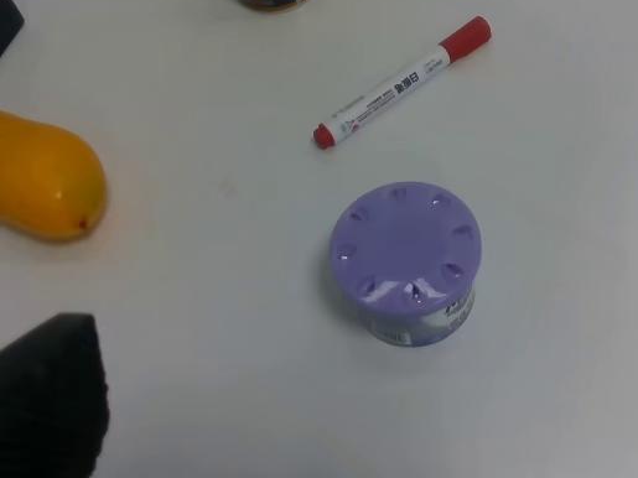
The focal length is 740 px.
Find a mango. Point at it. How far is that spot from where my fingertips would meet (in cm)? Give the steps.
Where the fingertips would meet: at (423, 376), depth ≈ 12.0 cm
Mango: at (53, 183), depth ≈ 41.8 cm
Forward = object depth − fingertip depth = 41.8 − 12.0 = 29.8 cm
Right of the fingertips ≈ -19.3 cm
Down from the fingertips ≈ -3.2 cm
Total distance = √(forward² + right² + down²) = √(29.8² + (-19.3)² + (-3.2)²) = 35.6 cm
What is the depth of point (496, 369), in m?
0.370
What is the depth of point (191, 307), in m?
0.410
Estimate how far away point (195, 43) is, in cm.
53.8
